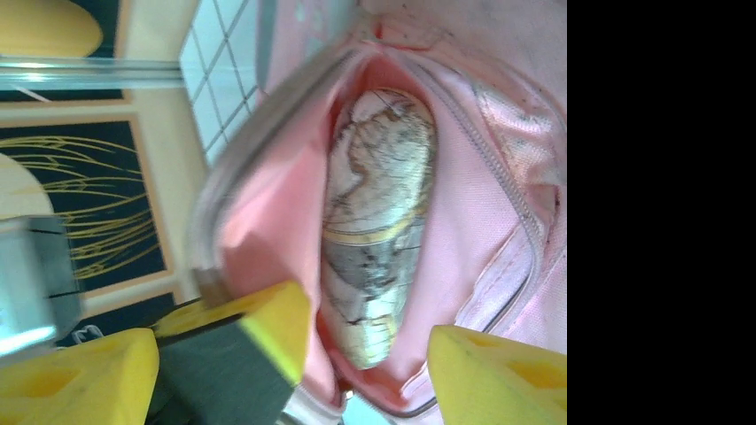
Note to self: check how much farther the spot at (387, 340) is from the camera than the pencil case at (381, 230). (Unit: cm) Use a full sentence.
The depth offset of the spot at (387, 340) relative to the pencil case at (381, 230) is 3 centimetres.
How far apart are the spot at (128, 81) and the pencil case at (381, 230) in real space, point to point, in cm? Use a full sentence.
The real-world distance between the spot at (128, 81) and the pencil case at (381, 230) is approximately 69 centimetres.
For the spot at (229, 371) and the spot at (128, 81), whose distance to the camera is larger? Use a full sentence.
As for the spot at (229, 371) and the spot at (128, 81), the farther away is the spot at (128, 81).
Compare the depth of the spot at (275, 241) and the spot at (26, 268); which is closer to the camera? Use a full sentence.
The nearer to the camera, of the spot at (275, 241) and the spot at (26, 268), is the spot at (26, 268).
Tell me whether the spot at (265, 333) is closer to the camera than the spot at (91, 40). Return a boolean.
True
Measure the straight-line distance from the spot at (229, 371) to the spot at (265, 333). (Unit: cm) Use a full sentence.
The estimated distance from the spot at (265, 333) to the spot at (229, 371) is 2 centimetres.
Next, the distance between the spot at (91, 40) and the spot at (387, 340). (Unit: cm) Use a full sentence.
The distance of the spot at (91, 40) from the spot at (387, 340) is about 68 centimetres.
